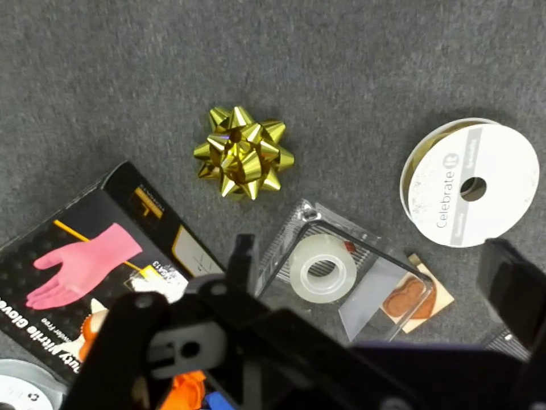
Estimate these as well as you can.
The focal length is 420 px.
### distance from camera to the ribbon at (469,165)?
about 29.7 centimeters

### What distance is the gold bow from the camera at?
about 28.6 centimeters

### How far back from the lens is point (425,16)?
about 27.5 centimeters

